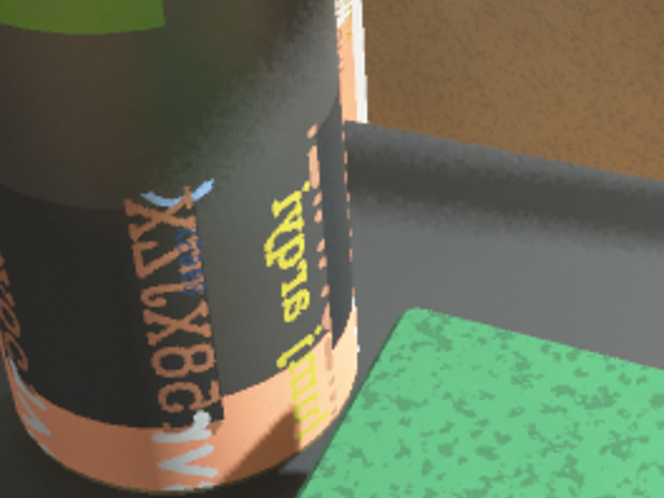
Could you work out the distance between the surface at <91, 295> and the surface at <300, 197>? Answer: 1.2 inches
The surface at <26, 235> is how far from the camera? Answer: 10.2 inches
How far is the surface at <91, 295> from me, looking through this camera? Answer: 10.3 inches
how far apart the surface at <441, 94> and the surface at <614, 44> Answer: 3.4 inches
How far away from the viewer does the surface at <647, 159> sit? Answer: 24.6 inches
